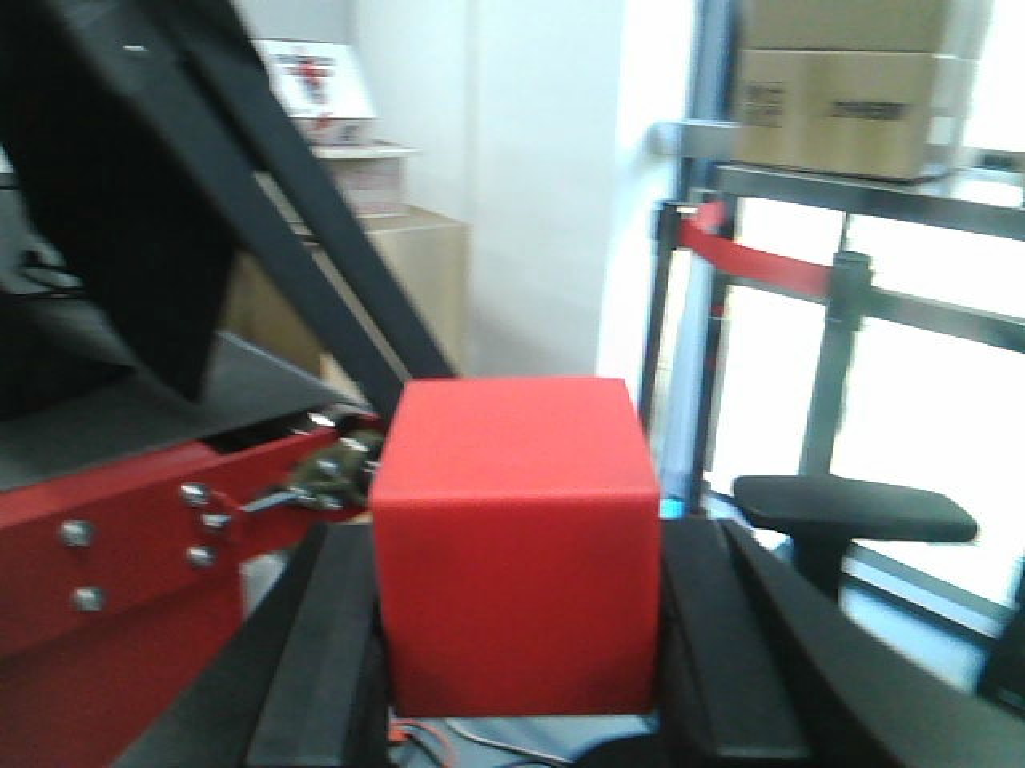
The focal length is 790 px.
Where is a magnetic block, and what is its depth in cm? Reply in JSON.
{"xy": [516, 546], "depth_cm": 9.1}
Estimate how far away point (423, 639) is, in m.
0.094
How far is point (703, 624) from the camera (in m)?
0.094
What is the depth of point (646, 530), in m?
0.089
